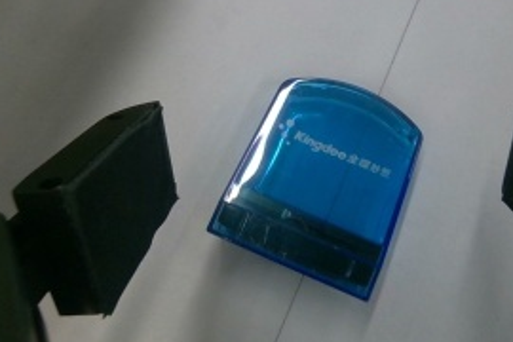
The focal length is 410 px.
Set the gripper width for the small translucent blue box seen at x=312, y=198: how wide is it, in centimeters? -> Best guess: 4.8cm.
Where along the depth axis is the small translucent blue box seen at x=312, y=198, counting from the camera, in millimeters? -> Around 121mm.
